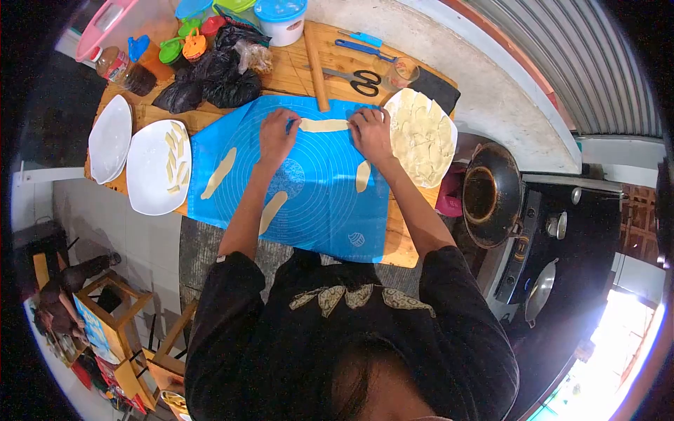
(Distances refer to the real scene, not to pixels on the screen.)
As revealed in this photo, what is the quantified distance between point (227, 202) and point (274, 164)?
0.15 metres

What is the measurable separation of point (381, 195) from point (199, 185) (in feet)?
1.45

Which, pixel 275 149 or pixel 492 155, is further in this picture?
pixel 492 155

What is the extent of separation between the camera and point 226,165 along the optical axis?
0.43m

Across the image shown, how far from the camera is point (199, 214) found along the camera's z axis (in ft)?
1.41

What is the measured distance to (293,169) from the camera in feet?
1.53

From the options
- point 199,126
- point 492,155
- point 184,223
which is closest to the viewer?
point 199,126

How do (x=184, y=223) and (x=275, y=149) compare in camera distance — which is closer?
(x=275, y=149)

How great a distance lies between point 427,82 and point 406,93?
94 mm

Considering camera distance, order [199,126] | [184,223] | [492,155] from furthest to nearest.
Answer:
1. [184,223]
2. [492,155]
3. [199,126]

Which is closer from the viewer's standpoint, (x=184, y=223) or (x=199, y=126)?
(x=199, y=126)

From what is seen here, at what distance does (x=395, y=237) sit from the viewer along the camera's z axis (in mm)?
550

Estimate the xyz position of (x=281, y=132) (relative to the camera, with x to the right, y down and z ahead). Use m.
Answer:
(-0.123, -0.157, 0.399)

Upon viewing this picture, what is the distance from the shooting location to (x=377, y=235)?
0.54 meters

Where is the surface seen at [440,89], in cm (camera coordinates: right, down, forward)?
(27.8, -34.8, 49.6)

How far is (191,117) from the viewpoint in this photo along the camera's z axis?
0.38 m

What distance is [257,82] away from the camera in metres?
0.40

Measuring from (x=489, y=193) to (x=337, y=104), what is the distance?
0.88 m

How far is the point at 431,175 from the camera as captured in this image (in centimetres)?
52.1

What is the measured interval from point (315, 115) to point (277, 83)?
0.420 ft

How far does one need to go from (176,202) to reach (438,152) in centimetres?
67.8

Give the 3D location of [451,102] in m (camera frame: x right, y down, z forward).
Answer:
(0.314, -0.319, 0.511)

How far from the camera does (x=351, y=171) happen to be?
498 millimetres
